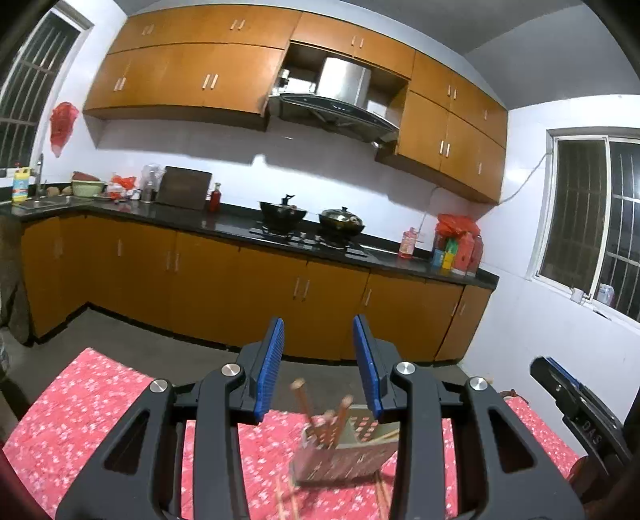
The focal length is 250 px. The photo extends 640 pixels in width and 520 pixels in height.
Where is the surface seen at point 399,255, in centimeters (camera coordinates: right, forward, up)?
(65.7, 194.7, 3.8)

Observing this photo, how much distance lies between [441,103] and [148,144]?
2350 mm

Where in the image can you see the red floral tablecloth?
[88, 415]

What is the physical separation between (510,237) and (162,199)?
2.778 metres

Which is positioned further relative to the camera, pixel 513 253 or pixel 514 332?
pixel 513 253

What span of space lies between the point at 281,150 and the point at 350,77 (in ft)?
2.478

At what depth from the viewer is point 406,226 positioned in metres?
2.024

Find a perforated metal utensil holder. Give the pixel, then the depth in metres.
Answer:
(344,456), 0.230 metres

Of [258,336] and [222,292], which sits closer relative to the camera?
[222,292]

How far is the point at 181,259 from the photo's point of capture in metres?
1.235

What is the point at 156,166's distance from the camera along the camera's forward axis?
58.78 inches

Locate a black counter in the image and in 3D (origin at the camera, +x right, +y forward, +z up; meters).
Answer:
(223,227), at (-0.552, 1.346, 0.187)

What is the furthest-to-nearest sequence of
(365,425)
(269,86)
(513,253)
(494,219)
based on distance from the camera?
(494,219)
(513,253)
(269,86)
(365,425)

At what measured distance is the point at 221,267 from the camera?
50.58 inches

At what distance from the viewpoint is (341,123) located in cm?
150.6

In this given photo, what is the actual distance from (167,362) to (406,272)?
1549 millimetres

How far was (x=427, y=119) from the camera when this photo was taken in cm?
146.4

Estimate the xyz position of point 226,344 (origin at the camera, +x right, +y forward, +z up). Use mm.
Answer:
(-583, 1413, -534)

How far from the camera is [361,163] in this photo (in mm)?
1842

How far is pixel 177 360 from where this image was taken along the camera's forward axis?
1181mm
